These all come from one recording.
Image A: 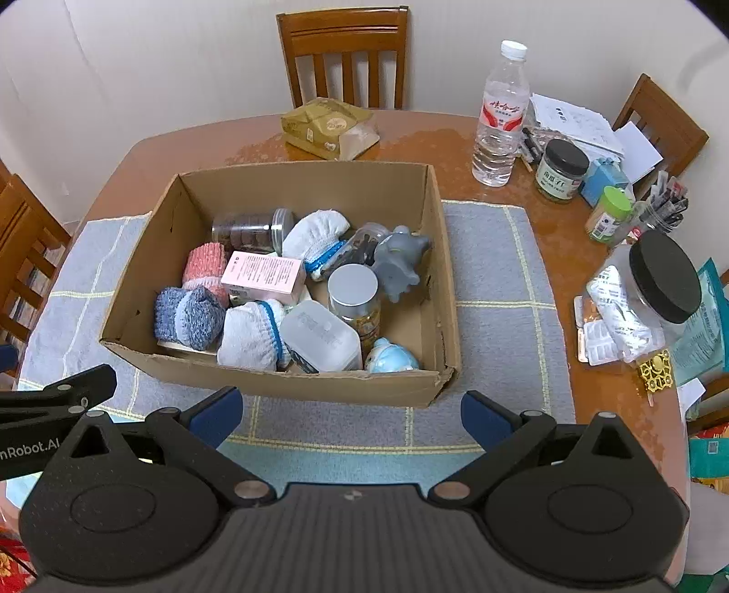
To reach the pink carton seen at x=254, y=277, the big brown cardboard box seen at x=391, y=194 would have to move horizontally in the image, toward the left.
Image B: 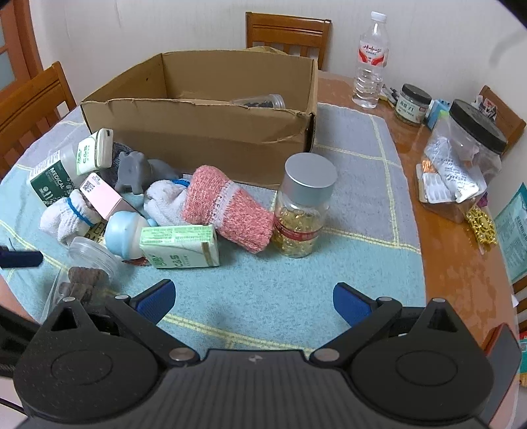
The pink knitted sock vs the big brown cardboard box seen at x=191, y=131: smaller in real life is the pink knitted sock.
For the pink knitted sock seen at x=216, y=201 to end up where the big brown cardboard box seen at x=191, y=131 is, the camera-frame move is 3.5 cm left, 7.8 cm up and 3.9 cm forward.
